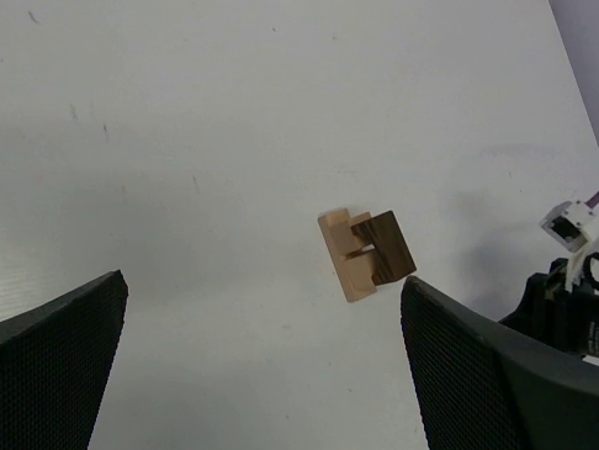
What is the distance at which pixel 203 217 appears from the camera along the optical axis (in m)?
0.427

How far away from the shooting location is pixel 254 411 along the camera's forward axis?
408 millimetres

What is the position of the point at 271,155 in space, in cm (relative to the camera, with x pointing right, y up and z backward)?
(-2.8, 6.9, -48.1)

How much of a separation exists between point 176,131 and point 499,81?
51.7 centimetres

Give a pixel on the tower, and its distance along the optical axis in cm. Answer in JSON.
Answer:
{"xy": [366, 254], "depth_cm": 44.9}

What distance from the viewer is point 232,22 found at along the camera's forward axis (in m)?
0.497

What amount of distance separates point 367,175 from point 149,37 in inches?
10.45

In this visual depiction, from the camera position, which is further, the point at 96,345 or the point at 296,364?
the point at 296,364

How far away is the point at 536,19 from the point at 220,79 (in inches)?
25.17

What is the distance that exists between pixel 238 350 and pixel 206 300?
2.04 inches

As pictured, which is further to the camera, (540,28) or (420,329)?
(540,28)

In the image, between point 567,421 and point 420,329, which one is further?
point 420,329

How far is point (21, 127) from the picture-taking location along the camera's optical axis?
36.6 centimetres

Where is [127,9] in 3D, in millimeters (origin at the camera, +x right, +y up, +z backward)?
(-160, 200, -438)

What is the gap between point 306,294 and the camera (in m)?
0.462

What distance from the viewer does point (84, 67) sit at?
1.324 feet

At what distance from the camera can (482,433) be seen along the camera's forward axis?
0.293ft

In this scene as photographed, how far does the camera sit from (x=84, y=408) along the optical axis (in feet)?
0.383
